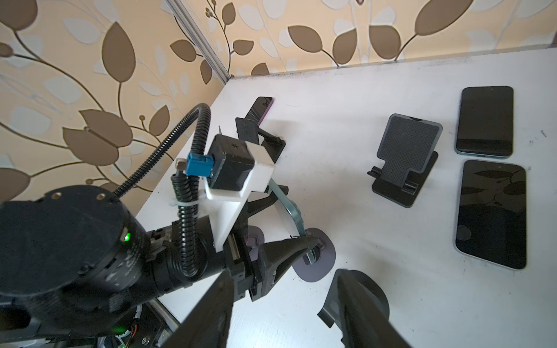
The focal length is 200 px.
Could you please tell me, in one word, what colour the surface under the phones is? White
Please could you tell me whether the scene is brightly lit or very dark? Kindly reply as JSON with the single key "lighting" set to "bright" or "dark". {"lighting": "bright"}
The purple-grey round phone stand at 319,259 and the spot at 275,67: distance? Around 62.1 centimeters.
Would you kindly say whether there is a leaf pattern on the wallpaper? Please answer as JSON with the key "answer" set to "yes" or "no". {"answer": "yes"}
